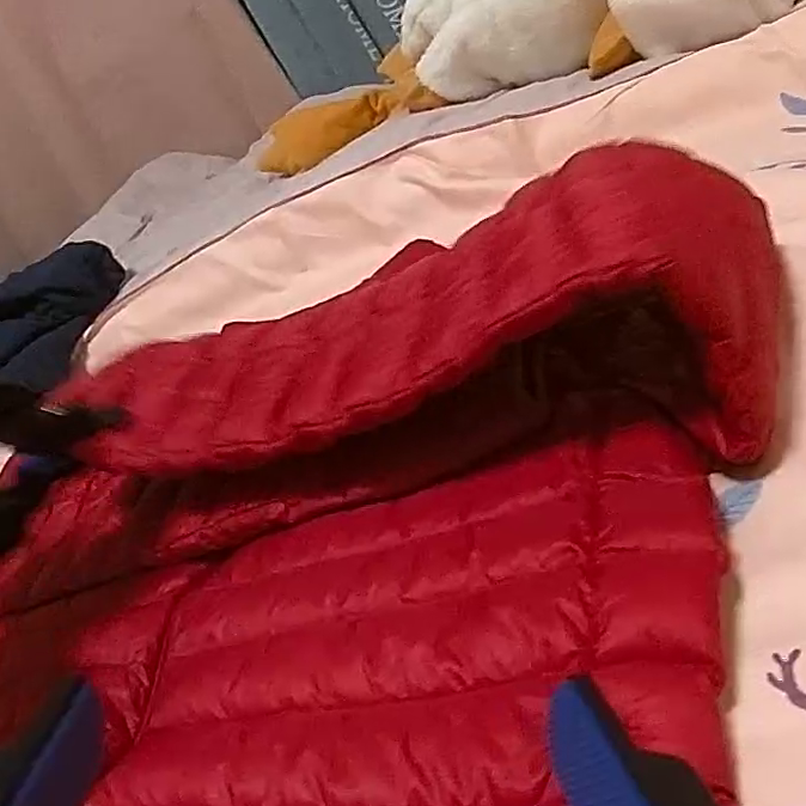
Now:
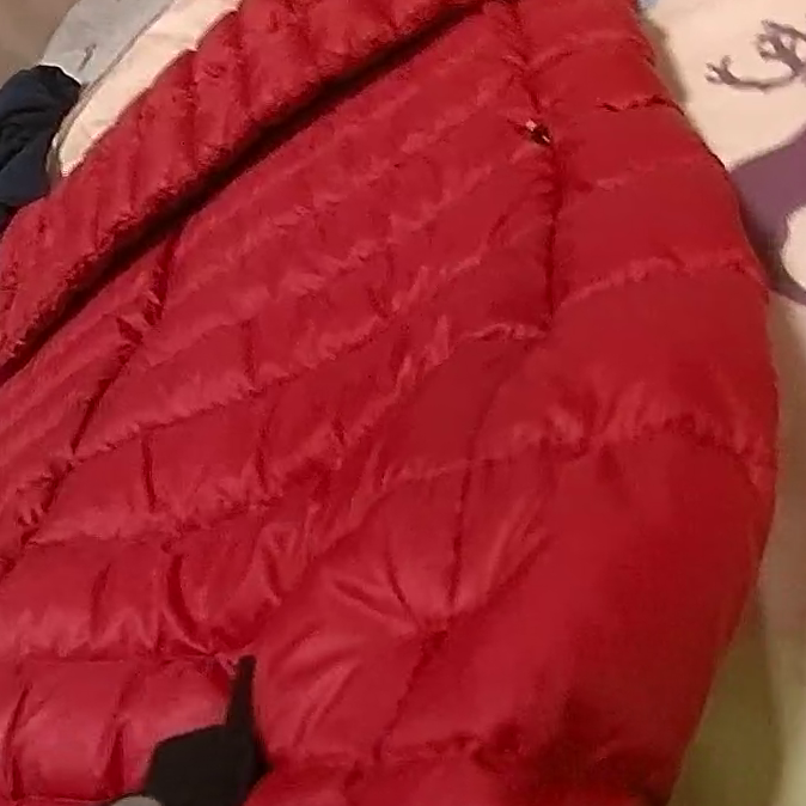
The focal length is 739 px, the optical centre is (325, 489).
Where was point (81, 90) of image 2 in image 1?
[125, 282]
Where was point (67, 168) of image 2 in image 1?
[93, 365]
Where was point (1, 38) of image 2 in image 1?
[72, 176]
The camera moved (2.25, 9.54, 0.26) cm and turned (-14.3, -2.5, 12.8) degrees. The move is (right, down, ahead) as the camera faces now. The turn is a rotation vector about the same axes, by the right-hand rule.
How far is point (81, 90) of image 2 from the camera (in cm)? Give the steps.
In image 1: (125, 282)
Lens distortion: too large to triangulate
Estimated depth: about 81.8 cm
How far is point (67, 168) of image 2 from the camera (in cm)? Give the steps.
In image 1: (93, 365)
Lens distortion: too large to triangulate
Estimated depth: about 76.9 cm
